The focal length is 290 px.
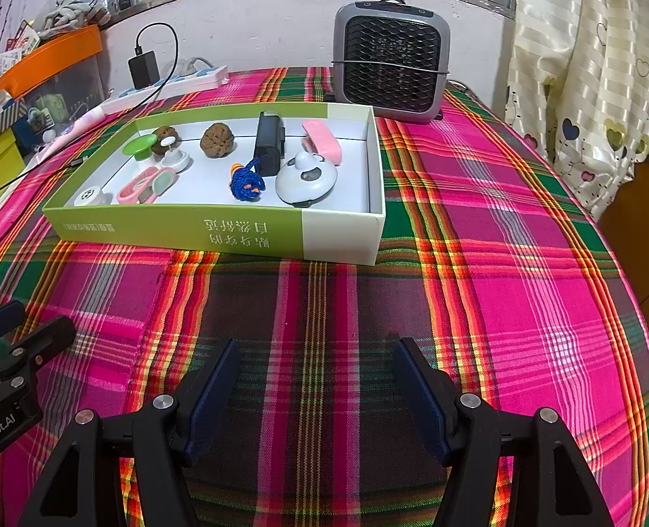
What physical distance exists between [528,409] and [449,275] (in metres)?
0.085

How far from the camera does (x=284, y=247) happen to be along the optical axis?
0.146m

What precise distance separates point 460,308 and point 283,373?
0.306 feet

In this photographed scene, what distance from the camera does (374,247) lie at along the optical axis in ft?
0.464

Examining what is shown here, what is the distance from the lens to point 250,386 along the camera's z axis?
0.364 ft

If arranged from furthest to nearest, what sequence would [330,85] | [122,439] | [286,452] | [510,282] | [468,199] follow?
1. [330,85]
2. [468,199]
3. [510,282]
4. [286,452]
5. [122,439]

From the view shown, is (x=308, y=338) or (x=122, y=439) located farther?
(x=308, y=338)

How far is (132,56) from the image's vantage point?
42.3cm

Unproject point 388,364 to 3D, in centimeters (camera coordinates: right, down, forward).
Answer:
(2.8, 4.4, 11.9)

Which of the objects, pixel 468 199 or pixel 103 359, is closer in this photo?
pixel 103 359

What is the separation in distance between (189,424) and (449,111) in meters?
0.417

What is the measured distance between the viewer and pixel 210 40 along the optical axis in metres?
0.437

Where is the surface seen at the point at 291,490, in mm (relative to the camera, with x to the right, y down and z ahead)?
(-11, 85, 84)

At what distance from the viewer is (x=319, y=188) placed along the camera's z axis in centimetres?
17.0

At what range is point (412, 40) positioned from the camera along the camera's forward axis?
205 millimetres

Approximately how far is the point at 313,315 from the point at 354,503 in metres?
0.086

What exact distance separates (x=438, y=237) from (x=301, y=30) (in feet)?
1.760

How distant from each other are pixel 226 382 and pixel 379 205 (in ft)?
0.349

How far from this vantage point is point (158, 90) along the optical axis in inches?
14.05

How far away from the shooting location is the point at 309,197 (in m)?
0.171

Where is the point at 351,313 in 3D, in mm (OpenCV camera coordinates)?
(13, 23, 135)

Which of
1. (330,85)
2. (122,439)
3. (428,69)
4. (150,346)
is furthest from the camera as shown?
(330,85)

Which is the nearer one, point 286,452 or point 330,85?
point 286,452
